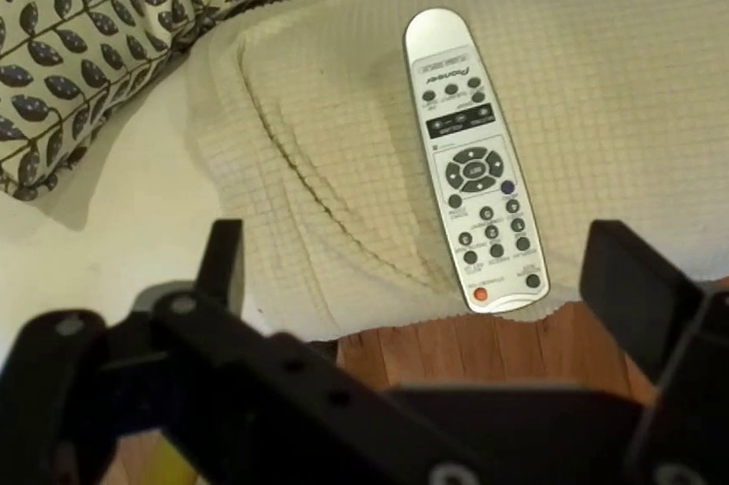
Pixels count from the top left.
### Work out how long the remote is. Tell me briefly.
About 165 millimeters, I think.

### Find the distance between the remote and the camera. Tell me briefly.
Estimated at 333 millimeters.

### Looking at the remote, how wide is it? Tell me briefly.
Somewhere near 45 millimeters.

